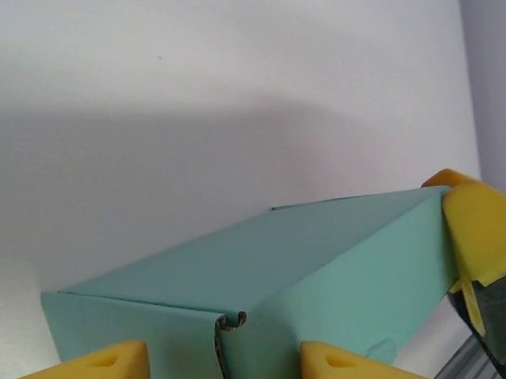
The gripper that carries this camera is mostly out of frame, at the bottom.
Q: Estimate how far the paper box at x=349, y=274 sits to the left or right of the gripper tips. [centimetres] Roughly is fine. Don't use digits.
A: right by three centimetres
